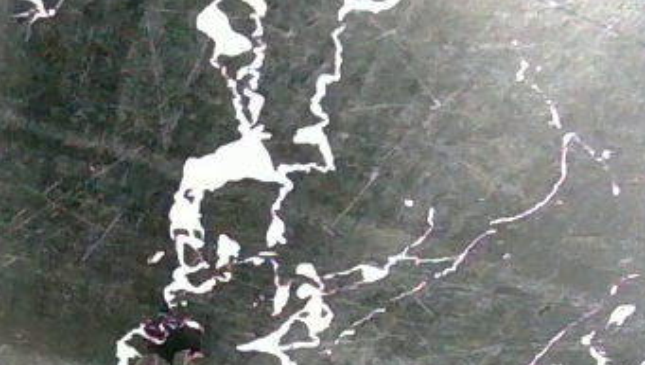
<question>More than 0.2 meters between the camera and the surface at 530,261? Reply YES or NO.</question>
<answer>NO</answer>
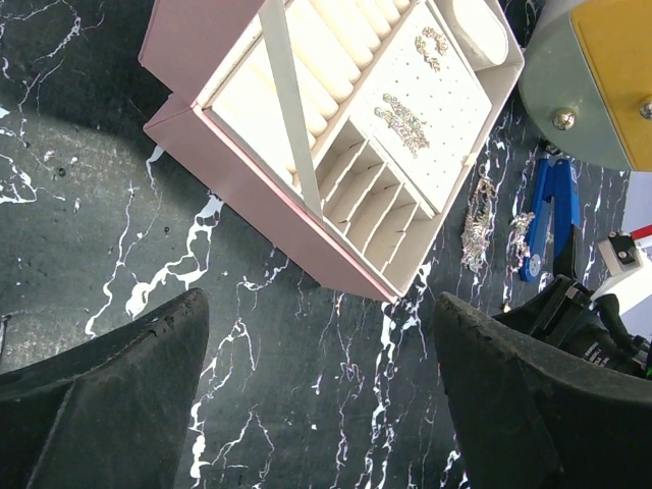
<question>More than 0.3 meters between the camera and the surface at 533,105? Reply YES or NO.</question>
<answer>YES</answer>
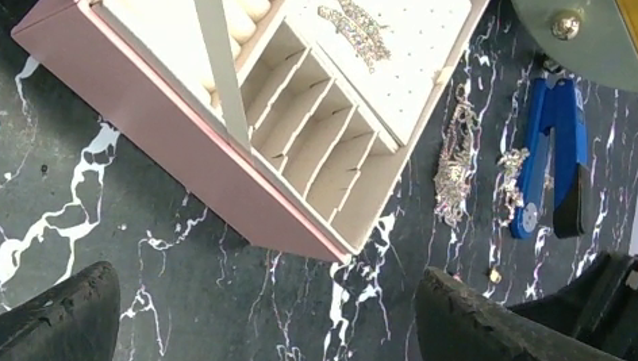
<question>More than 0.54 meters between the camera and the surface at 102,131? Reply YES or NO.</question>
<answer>NO</answer>
